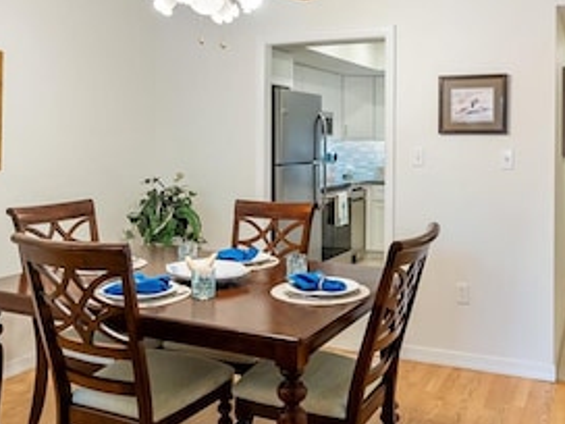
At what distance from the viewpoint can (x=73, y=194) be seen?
385 centimetres

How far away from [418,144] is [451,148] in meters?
0.20

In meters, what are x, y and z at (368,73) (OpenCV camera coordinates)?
(0.95, -1.51, 6.70)

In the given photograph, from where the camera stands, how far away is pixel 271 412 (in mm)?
2022

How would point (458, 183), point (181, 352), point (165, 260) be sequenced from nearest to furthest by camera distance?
point (181, 352)
point (165, 260)
point (458, 183)

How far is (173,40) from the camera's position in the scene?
169 inches

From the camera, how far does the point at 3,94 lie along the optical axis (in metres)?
3.39

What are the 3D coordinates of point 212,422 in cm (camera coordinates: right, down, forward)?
(-30, 94, 293)

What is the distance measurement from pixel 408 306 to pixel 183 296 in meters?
0.77

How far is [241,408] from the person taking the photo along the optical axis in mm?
2130

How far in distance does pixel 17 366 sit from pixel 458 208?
8.50 feet

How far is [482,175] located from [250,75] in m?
1.62

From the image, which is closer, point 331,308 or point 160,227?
point 331,308

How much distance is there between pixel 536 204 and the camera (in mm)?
3283

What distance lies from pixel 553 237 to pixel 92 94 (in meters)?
2.82

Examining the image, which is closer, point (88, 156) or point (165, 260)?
point (165, 260)

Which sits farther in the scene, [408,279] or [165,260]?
[165,260]

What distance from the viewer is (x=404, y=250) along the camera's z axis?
1876 mm

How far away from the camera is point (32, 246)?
1960 mm

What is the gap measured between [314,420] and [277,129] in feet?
8.57

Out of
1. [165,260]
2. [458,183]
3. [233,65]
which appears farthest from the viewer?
[233,65]

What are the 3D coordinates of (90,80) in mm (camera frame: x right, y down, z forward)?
(-1168, -817, 3900)

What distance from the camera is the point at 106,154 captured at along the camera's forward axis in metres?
4.05
